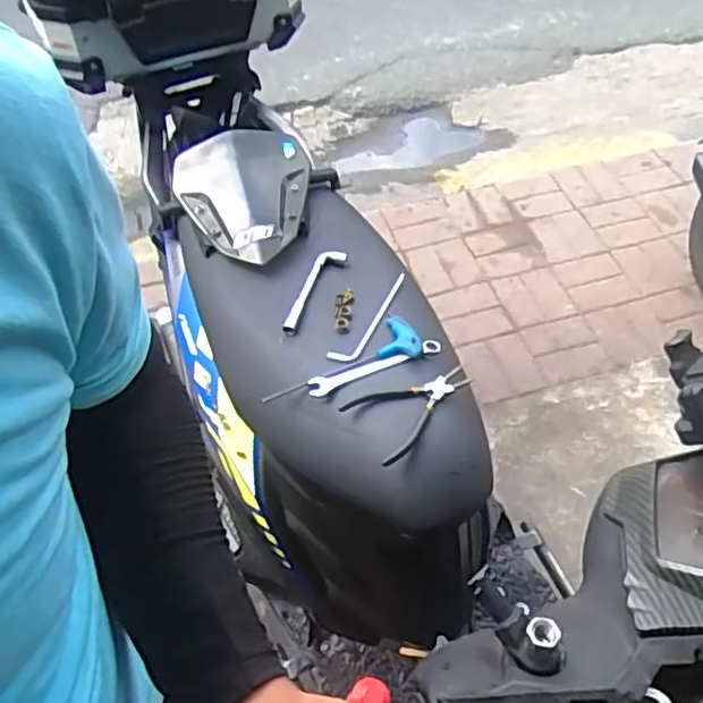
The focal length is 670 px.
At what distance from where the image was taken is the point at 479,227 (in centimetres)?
221.5

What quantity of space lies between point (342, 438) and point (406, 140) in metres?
2.013

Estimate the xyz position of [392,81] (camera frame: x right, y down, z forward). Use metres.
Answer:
(0.167, -1.088, 2.688)

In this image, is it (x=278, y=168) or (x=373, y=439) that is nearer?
(x=373, y=439)

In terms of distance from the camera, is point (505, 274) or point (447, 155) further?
point (447, 155)

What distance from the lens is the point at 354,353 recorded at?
84.6 cm

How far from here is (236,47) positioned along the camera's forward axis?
112.1cm

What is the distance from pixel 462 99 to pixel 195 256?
194.6cm

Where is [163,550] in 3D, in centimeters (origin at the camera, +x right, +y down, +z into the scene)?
(-10.9, 11.5, 38.7)

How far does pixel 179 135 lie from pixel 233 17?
0.675 feet

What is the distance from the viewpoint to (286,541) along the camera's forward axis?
0.982 metres

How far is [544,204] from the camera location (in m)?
2.251

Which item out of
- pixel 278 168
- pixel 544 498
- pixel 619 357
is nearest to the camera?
pixel 278 168

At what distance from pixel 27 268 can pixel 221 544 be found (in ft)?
0.760

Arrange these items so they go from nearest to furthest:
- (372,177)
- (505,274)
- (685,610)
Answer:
(685,610)
(505,274)
(372,177)

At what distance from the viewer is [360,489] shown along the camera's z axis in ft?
2.613

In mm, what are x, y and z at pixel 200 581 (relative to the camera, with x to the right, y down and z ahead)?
(-87, 132, 384)

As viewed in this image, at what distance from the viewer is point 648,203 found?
7.387 ft

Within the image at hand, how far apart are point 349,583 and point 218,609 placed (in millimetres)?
668

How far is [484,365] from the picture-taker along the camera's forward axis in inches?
72.49

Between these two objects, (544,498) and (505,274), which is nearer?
(544,498)

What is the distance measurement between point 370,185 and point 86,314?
213.9 cm

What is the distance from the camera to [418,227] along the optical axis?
86.63 inches
